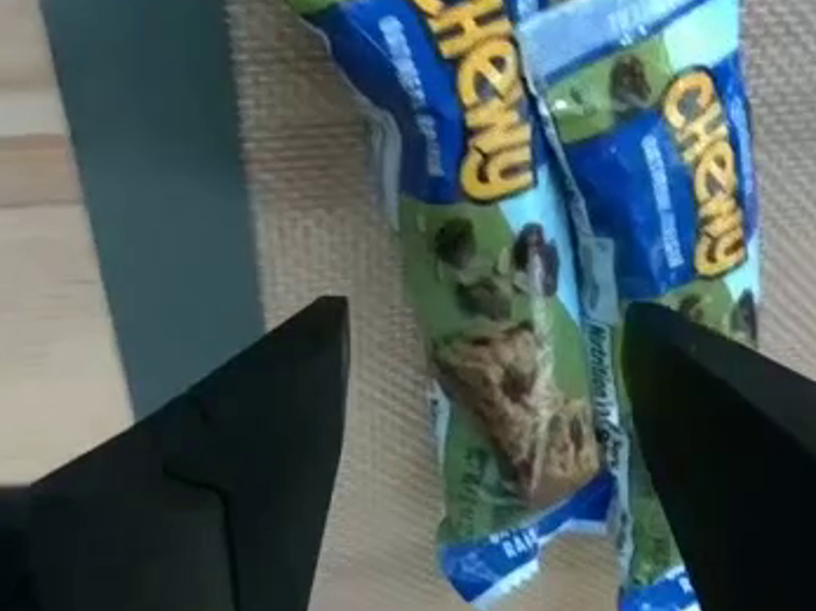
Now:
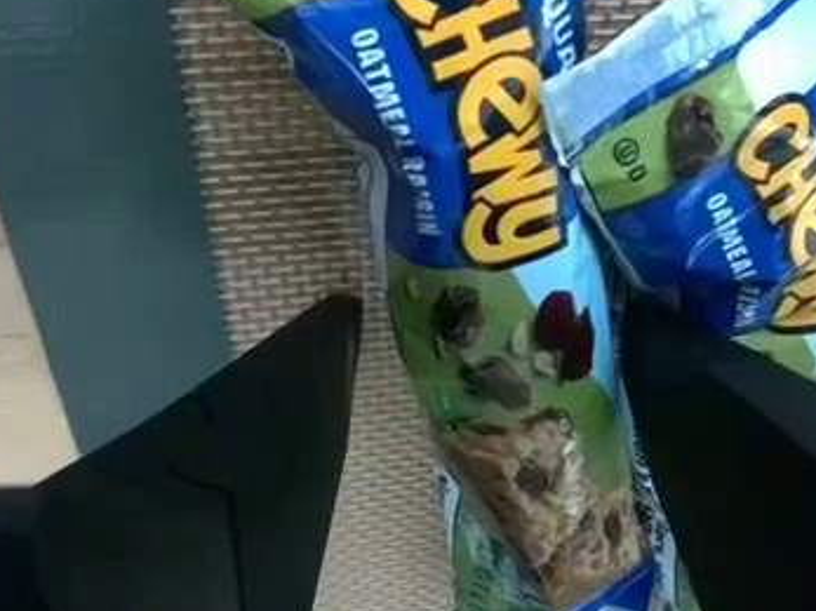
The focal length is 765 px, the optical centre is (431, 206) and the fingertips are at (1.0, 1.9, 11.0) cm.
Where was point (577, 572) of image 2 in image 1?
[548, 470]
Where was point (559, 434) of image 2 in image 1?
[534, 343]
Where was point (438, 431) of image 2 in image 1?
[435, 348]
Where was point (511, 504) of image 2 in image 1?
[496, 407]
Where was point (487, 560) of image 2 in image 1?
[475, 467]
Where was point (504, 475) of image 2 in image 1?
[490, 381]
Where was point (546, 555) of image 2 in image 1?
[523, 452]
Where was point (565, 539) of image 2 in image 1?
[538, 437]
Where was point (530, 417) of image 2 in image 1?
[510, 327]
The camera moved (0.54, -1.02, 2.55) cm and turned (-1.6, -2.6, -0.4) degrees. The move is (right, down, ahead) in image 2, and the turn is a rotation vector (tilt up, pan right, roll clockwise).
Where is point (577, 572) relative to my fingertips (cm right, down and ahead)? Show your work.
Same point in image 1: (548, 470)
Lens distortion: small
Without the rotation = (548, 470) rotated by (1.6, 2.6, 0.4) degrees = (581, 449)
Parallax in y = 449 - 572 = -123 px
Pixels from centre = 449 - 206 = 243 px
Depth = (focal length * move down - pixels from centre * move ahead) / parallax = (765 * (-1.02) - 243 * 2.55) / (-123) = (-780.3 - 619.65) / (-123) = -1399.95 / (-123) = 11.4 cm
Right of the camera = (x - centre x) * depth / focal length = (577 - 431) * 11.4 / 765 = 2.2 cm
Down from the camera = (y - centre y) * depth / focal length = (572 - 206) * 11.4 / 765 = 5.5 cm
Offset = (right, down, depth) - fingertips = (2.2, 5.5, 11.4) - (1.0, 1.9, 11.0) = (1.2, 3.6, 0.4) cm
Between the fingers? no
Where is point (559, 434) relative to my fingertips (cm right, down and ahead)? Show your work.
Same point in image 1: (534, 343)
Lens distortion: small
Without the rotation = (534, 343) rotated by (1.6, 2.6, 0.4) degrees = (568, 323)
Parallax in y = 323 - 434 = -111 px
Pixels from centre = 323 - 206 = 117 px
Depth = (focal length * move down - pixels from centre * move ahead) / parallax = (765 * (-1.02) - 117 * 2.55) / (-111) = (-780.3 - 298.35) / (-111) = -1078.65 / (-111) = 9.7 cm
Right of the camera = (x - centre x) * depth / focal length = (559 - 431) * 9.7 / 765 = 1.6 cm
Down from the camera = (y - centre y) * depth / focal length = (434 - 206) * 9.7 / 765 = 2.9 cm
Offset = (right, down, depth) - fingertips = (1.6, 2.9, 9.7) - (1.0, 1.9, 11.0) = (0.6, 1.0, -1.3) cm
Between the fingers? yes
